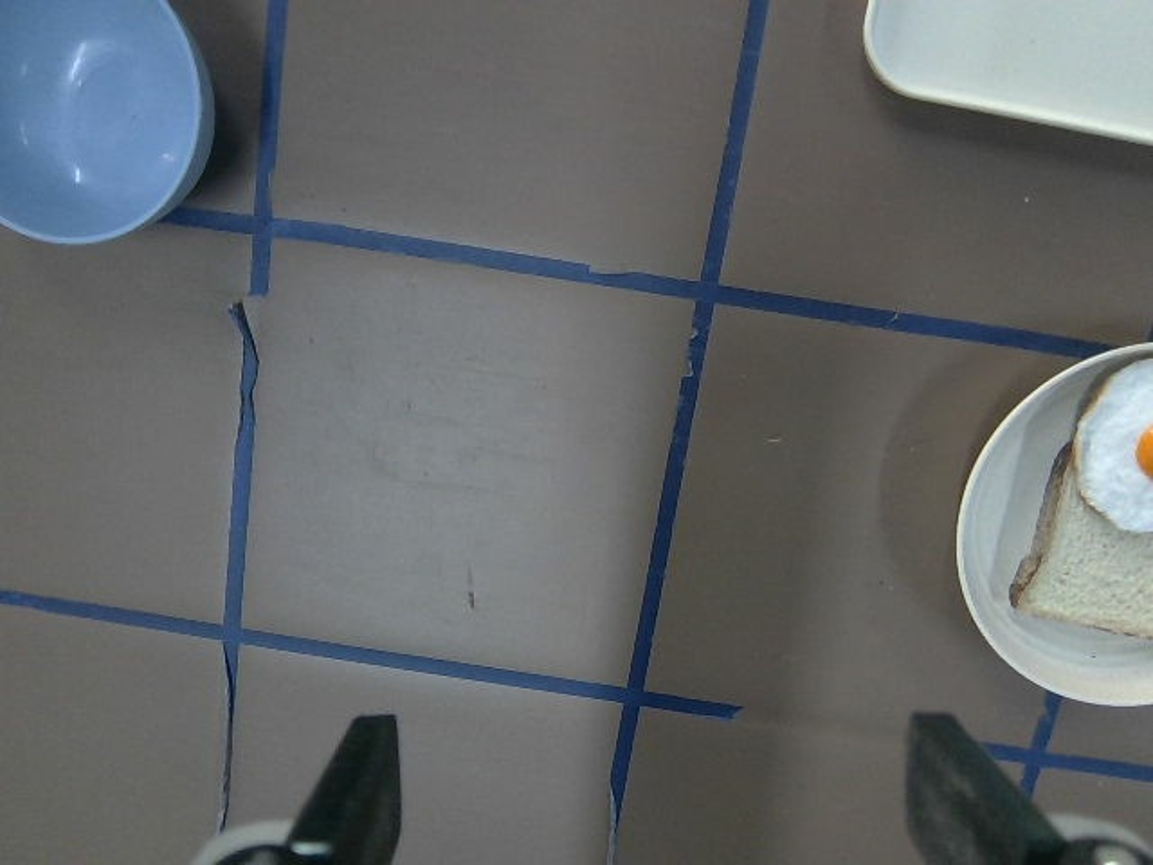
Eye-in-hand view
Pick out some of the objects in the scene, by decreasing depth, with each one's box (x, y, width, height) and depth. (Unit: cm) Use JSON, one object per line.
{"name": "white plate", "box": [957, 344, 196, 362], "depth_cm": 45.9}
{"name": "bread slice", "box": [1009, 445, 144, 193], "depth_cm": 45.0}
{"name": "blue bowl", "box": [0, 0, 214, 243], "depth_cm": 43.7}
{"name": "white plate", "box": [865, 0, 288, 144], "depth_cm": 41.9}

